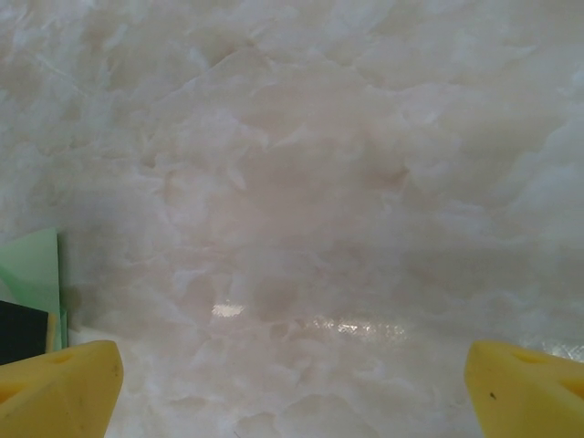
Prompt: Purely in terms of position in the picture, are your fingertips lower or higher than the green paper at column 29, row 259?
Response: lower

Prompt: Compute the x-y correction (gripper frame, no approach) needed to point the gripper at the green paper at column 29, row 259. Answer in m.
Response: 0.178 m left; 0.055 m down

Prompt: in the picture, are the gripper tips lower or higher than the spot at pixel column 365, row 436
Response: higher

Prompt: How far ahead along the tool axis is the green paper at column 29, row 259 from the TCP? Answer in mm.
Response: ~138 mm

